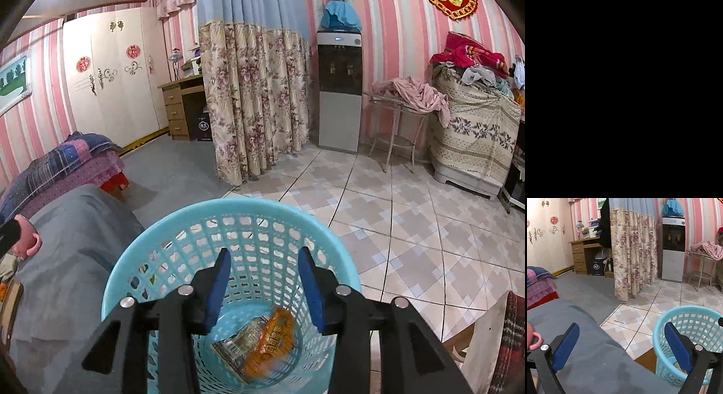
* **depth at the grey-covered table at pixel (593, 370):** 0.18 meters
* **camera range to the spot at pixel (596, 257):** 2.22 meters
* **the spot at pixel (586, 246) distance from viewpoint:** 1.93 meters
